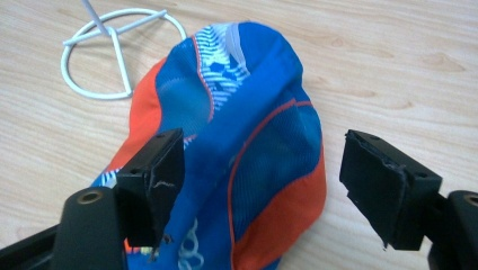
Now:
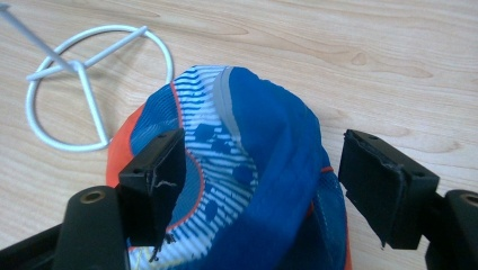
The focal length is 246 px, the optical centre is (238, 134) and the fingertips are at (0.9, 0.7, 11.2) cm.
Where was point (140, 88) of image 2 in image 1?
[159, 56]
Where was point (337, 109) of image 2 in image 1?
[319, 76]
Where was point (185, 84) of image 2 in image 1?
[203, 37]
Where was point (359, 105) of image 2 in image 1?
[336, 74]
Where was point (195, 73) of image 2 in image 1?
[211, 30]
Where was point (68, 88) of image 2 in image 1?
[97, 53]
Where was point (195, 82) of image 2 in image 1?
[210, 36]
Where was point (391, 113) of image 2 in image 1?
[361, 80]
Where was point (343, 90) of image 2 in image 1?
[324, 63]
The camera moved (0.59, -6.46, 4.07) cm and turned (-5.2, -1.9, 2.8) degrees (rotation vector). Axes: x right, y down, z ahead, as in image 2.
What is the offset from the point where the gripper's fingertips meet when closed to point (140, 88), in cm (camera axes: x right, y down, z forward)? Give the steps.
In image 1: (159, 56)
Lens distortion: small
Corrected for the turn = (159, 56) rotated by (5.2, 1.9, -2.8) degrees = (161, 36)
Disparity in y = 36 - 88 = -52 px
Pixels from centre = 36 - 134 = -98 px
Depth = (focal length * move down - pixels from centre * move ahead) / disparity = (246 * (-6.46) - (-98) * 4.07) / (-52) = (-1589.16 - (-398.86)) / (-52) = -1190.3 / (-52) = 22.9 cm
Right of the camera = (x - centre x) * depth / focal length = (140 - 238) * 22.9 / 246 = -9.1 cm
Down from the camera = (y - centre y) * depth / focal length = (88 - 134) * 22.9 / 246 = -4.3 cm
From the fingertips = (right, down, depth) - fingertips = (-9.1, -4.3, 22.9) - (0.9, 0.7, 11.2) = (-10.0, -5.0, 11.7) cm
Between the fingers? no
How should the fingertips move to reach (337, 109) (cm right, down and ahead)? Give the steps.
In image 1: (319, 76)
Lens distortion: small
Corrected for the turn = (319, 76) rotated by (5.2, 1.9, -2.8) degrees = (327, 47)
Disparity in y = 47 - 109 = -62 px
Pixels from centre = 47 - 134 = -87 px
Depth = (focal length * move down - pixels from centre * move ahead) / disparity = (246 * (-6.46) - (-87) * 4.07) / (-62) = (-1589.16 - (-354.09)) / (-62) = -1235.07 / (-62) = 19.9 cm
Right of the camera = (x - centre x) * depth / focal length = (337 - 238) * 19.9 / 246 = 8.0 cm
Down from the camera = (y - centre y) * depth / focal length = (109 - 134) * 19.9 / 246 = -2.0 cm
From the fingertips = (right, down, depth) - fingertips = (8.0, -2.0, 19.9) - (0.9, 0.7, 11.2) = (7.1, -2.7, 8.7) cm
Between the fingers? no
